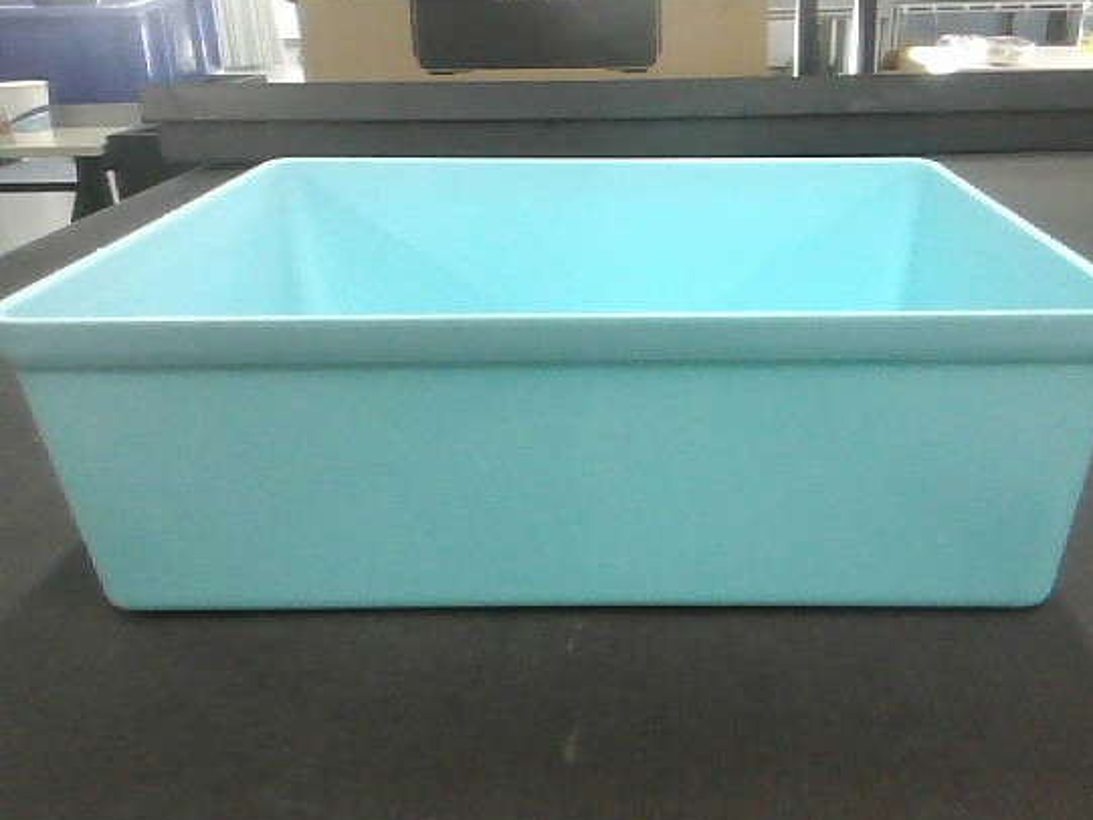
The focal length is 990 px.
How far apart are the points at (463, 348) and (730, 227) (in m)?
0.251
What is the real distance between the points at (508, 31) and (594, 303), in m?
0.622
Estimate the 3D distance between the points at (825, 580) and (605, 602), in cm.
6.8
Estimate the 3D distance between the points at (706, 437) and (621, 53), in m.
0.830
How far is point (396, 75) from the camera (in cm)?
102.8
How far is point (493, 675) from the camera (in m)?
0.288
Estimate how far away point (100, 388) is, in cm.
27.7
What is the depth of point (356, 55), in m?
1.022
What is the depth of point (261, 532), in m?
0.300
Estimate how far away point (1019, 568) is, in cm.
30.3
